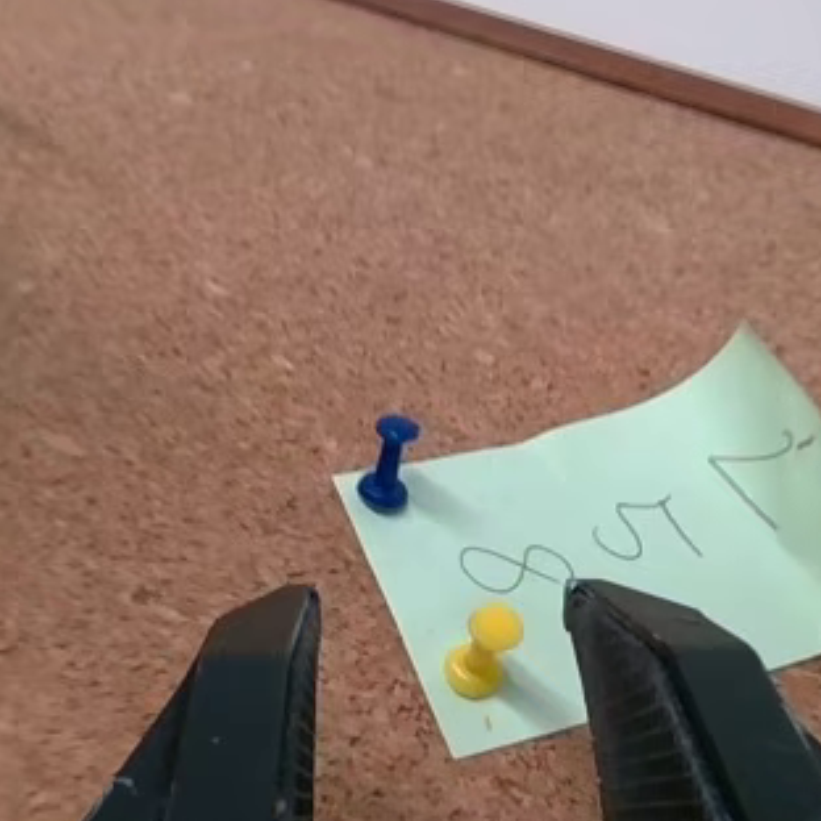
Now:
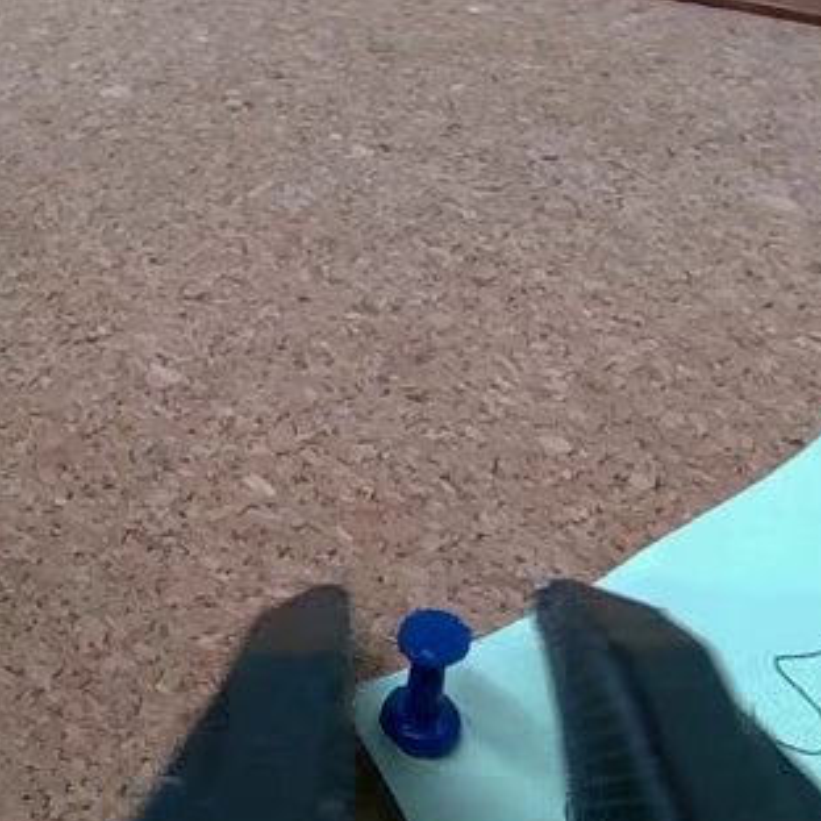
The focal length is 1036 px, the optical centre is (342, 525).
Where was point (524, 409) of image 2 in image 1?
[466, 335]
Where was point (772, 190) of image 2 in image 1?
[656, 220]
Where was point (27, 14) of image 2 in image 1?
[108, 33]
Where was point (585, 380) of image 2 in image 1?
[509, 322]
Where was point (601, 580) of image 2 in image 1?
[505, 435]
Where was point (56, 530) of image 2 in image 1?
[140, 375]
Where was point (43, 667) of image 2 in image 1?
[132, 449]
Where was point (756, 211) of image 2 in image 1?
[643, 231]
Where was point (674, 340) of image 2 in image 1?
[573, 304]
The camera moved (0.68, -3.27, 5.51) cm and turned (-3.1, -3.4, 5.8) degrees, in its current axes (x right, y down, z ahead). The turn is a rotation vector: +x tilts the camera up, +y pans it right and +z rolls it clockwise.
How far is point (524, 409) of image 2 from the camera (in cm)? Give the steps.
Match in image 1: (466, 335)
Lens distortion: small
Corrected for the turn = (466, 335) rotated by (3.1, 3.4, -5.8) degrees = (507, 260)
Parallax in y = 260 - 409 = -149 px
Pixels from centre = 260 - 525 = -265 px
Depth = (focal length * move down - pixels from centre * move ahead) / parallax = (1036 * (-3.27) - (-265) * 5.51) / (-149) = (-3387.72 - (-1460.15)) / (-149) = -1927.57 / (-149) = 12.9 cm
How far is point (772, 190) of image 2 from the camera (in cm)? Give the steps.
Match in image 1: (656, 220)
Lens distortion: small
Corrected for the turn = (656, 220) rotated by (3.1, 3.4, -5.8) degrees = (694, 117)
Parallax in x = 694 - 772 = -78 px
Pixels from centre = 694 - 342 = 352 px
Depth = (focal length * move right - pixels from centre * move ahead) / parallax = (1036 * 0.68 - 352 * 5.51) / (-78) = (704.48 - 1939.52) / (-78) = -1235.04 / (-78) = 15.8 cm
